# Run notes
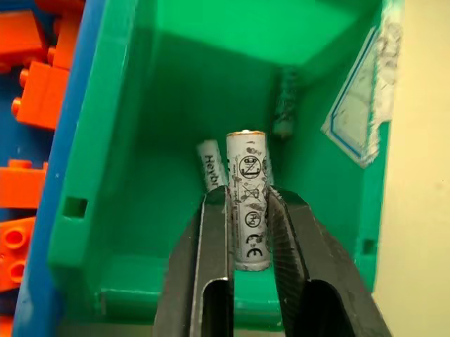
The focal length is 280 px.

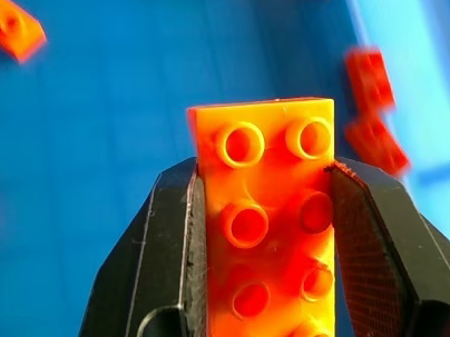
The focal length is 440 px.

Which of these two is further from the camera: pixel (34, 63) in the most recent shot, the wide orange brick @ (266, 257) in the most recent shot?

pixel (34, 63) in the most recent shot

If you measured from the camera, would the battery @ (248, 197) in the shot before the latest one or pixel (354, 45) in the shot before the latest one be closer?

the battery @ (248, 197) in the shot before the latest one

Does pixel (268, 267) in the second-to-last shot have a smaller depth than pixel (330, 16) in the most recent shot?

yep

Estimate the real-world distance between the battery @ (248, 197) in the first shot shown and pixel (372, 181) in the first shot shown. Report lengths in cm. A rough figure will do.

around 6 cm

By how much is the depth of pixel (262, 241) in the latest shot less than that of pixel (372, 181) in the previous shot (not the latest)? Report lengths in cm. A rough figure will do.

2 cm

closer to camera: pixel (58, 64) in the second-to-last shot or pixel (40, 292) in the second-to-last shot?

pixel (40, 292) in the second-to-last shot

